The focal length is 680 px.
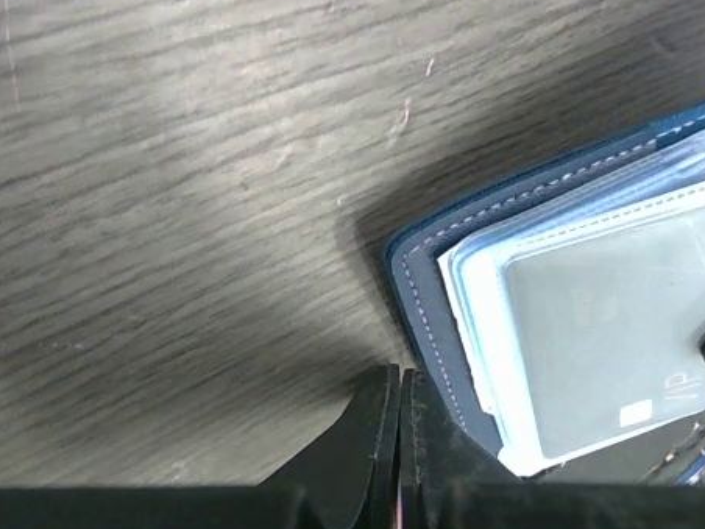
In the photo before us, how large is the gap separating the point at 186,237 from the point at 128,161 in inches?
0.61

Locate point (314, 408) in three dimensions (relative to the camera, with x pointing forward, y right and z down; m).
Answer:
(0.142, -0.008, 0.030)

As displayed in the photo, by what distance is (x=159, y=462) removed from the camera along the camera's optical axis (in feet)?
0.412

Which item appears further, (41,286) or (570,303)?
(570,303)

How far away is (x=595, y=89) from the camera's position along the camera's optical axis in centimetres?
15.6

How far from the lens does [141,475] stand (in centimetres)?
12.5

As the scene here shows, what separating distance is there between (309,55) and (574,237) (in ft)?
0.199

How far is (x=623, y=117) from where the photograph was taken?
165 millimetres

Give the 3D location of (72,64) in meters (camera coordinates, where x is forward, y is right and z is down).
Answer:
(0.097, -0.038, -0.027)

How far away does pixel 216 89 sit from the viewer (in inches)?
4.27

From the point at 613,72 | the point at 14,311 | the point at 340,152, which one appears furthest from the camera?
the point at 613,72

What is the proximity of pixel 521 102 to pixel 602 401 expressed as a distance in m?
0.075

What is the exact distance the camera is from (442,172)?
0.139 metres

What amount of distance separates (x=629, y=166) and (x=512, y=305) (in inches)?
1.41

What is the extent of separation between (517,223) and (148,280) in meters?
0.068

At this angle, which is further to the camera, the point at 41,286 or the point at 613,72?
the point at 613,72

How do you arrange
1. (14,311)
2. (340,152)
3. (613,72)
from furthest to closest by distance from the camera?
(613,72)
(340,152)
(14,311)

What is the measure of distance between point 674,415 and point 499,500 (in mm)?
160

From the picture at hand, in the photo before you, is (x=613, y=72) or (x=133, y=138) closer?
(x=133, y=138)

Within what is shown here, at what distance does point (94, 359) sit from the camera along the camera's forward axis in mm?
112

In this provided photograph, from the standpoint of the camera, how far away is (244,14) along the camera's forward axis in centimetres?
10.7

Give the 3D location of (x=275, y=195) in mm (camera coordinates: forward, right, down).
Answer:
(120, -13, -12)

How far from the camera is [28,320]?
0.105 metres
